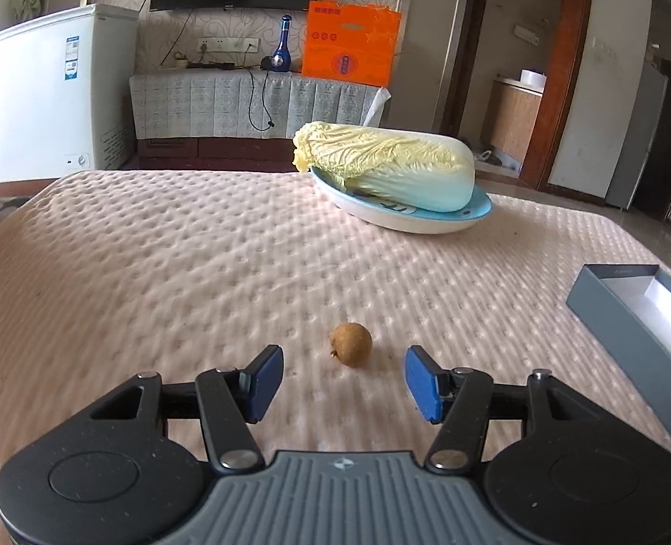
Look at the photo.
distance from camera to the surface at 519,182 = 2.46 m.
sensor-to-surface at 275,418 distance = 0.16 m.
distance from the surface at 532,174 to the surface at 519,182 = 0.13 m.
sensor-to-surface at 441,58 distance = 1.75 m.
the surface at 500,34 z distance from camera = 2.65 m.
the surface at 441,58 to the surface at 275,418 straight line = 2.17 m.
